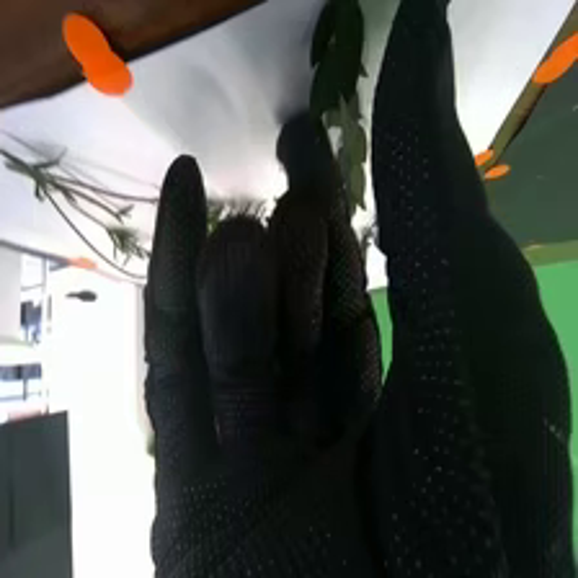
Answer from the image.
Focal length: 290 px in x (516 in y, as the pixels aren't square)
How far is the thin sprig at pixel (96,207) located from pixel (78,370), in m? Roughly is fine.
3.1
